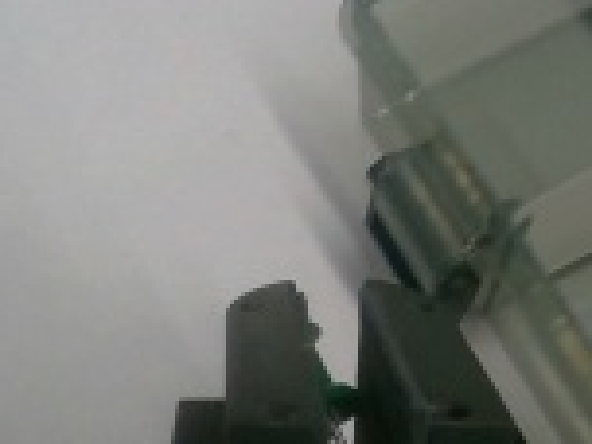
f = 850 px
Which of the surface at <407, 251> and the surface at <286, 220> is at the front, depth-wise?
surface at <407, 251>

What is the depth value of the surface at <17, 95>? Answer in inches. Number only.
7.4

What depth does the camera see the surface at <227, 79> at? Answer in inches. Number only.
7.3

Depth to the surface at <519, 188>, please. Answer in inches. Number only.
6.6

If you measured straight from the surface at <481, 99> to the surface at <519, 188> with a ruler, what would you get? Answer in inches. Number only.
0.8

